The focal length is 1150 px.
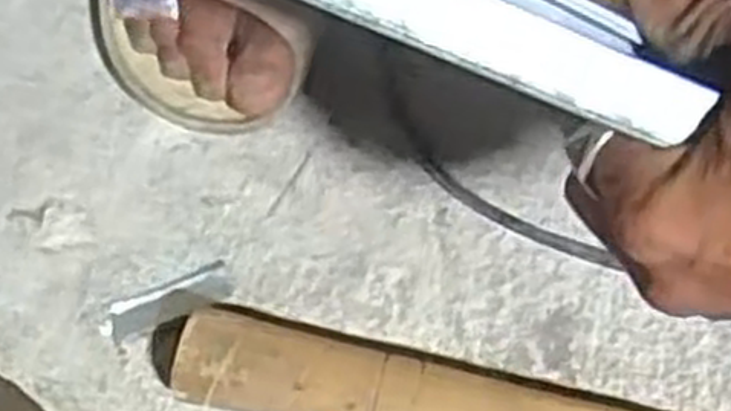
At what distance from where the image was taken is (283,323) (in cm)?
48.8

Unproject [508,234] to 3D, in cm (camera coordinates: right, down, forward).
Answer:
(6.6, 1.3, 52.7)

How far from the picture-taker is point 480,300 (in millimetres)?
519

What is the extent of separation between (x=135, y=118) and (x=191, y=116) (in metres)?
0.04

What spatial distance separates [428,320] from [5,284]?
0.19 metres

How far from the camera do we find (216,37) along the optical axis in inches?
20.90

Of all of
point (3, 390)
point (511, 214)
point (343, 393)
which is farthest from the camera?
point (3, 390)

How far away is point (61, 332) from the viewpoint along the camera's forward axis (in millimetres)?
521

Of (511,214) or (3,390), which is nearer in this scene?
(511,214)

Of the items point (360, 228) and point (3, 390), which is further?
point (3, 390)

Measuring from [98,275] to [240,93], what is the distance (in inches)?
4.16

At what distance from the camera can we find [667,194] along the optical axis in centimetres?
28.0

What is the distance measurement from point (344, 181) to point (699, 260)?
27.6 cm

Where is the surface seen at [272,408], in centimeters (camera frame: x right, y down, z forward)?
(-3.8, 8.4, 47.4)

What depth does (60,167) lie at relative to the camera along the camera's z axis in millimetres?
548

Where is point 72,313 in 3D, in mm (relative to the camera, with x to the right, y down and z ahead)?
(-132, 49, 524)

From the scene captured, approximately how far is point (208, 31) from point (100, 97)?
0.07 m

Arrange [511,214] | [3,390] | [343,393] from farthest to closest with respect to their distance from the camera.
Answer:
[3,390]
[511,214]
[343,393]

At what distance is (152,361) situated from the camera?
0.52 m

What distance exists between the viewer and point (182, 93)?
1.773 feet

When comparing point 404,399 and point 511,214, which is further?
point 511,214

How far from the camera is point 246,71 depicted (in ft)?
1.72

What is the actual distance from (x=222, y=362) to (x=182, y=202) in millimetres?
94
